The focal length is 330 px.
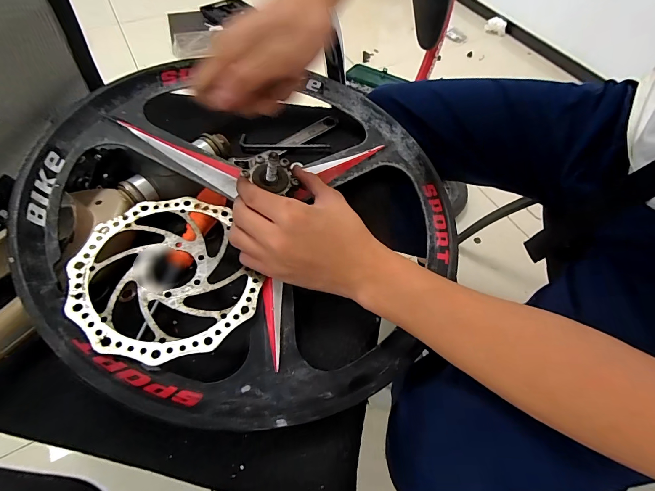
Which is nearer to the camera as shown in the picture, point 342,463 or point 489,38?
point 342,463

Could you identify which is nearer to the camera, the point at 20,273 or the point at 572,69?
the point at 20,273

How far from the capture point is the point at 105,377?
22.9 centimetres

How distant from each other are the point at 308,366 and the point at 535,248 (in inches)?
13.96

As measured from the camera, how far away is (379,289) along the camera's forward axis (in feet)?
0.87

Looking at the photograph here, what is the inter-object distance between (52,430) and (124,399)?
11.3 cm

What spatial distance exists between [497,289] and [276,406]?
0.77m

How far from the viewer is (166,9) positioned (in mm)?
1488

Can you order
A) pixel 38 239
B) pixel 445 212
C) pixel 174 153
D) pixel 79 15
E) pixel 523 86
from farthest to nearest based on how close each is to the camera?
pixel 79 15, pixel 523 86, pixel 445 212, pixel 174 153, pixel 38 239

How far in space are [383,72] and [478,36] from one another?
0.54m

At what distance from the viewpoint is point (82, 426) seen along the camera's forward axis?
26.4 centimetres

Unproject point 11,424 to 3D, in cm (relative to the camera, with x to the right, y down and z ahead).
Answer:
(-26.5, 15.1, 28.0)

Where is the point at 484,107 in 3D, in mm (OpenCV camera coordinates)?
(217, -190, 458)

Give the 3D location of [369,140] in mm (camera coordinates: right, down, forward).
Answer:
(54, -134, 423)

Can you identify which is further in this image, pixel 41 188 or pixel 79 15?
pixel 79 15

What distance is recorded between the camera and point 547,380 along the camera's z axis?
215 millimetres

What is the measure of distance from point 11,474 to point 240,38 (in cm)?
25.3

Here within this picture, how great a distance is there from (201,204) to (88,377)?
0.549 ft

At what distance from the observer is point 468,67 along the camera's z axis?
4.668 feet

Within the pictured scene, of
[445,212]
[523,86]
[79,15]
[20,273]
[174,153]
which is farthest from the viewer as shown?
[79,15]

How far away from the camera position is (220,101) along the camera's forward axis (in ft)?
0.81

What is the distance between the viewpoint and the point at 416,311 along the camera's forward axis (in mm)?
253

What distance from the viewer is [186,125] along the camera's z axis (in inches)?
18.82
